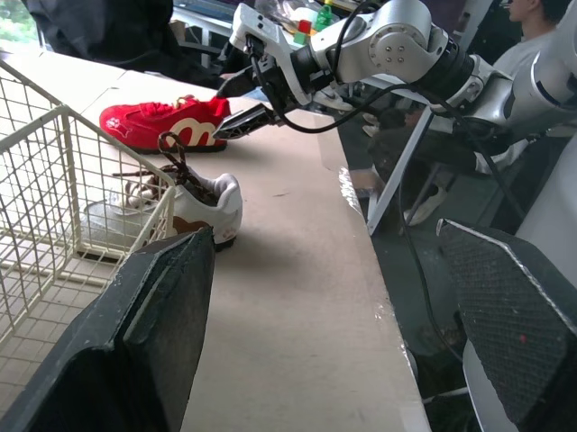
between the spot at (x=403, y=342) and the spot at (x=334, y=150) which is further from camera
The more distant is the spot at (x=334, y=150).

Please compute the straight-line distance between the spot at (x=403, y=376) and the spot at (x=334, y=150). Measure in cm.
37.1 cm or so.

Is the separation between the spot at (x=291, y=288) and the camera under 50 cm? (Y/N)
Y.

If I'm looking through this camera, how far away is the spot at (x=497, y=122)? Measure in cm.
Approximately 35.7 cm.

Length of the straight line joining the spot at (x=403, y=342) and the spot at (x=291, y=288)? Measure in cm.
Best guess: 10.7 cm.

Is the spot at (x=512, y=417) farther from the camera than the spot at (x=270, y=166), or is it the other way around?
Probably the spot at (x=270, y=166).

